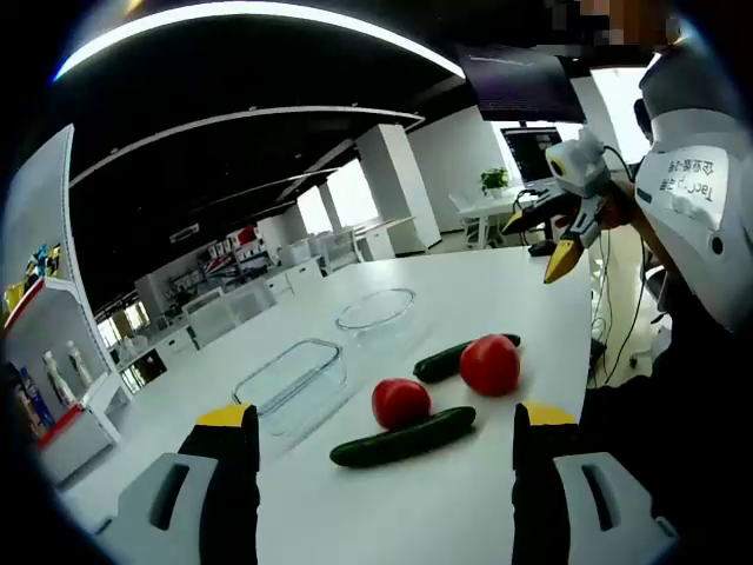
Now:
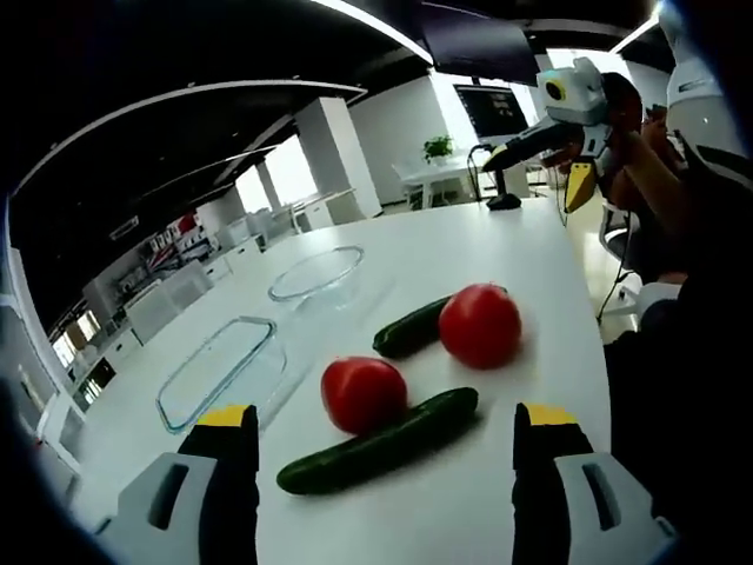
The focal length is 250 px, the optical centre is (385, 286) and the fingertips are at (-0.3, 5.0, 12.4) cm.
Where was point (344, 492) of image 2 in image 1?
[377, 468]
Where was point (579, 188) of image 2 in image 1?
[560, 260]
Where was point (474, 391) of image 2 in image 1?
[474, 410]
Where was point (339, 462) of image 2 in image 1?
[376, 444]
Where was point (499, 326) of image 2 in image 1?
[502, 368]
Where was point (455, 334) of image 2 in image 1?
[470, 370]
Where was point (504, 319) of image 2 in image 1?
[506, 363]
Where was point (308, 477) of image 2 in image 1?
[353, 454]
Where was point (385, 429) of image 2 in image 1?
[410, 426]
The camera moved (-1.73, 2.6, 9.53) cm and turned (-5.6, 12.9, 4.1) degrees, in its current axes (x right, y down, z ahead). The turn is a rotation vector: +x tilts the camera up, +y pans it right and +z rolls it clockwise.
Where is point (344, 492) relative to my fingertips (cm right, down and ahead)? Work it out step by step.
Same point in image 1: (377, 468)
Lens distortion: too large to triangulate
Estimated depth ≈ 13.9 cm
Right of the camera ≈ -3.1 cm
Down from the camera ≈ 15.7 cm
Offset = (right, down, depth) - fingertips = (-3.1, 15.7, 13.9) - (-0.3, 5.0, 12.4) = (-2.8, 10.7, 1.5) cm
Is that point where the fingertips would close? no
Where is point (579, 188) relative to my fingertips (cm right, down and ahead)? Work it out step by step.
Same point in image 1: (560, 260)
Lens distortion: too large to triangulate
Estimated depth ≈ 15.5 cm
Right of the camera ≈ 16.9 cm
Down from the camera ≈ -8.5 cm
Offset = (right, down, depth) - fingertips = (16.9, -8.5, 15.5) - (-0.3, 5.0, 12.4) = (17.2, -13.5, 3.1) cm
Is that point where the fingertips would close? no
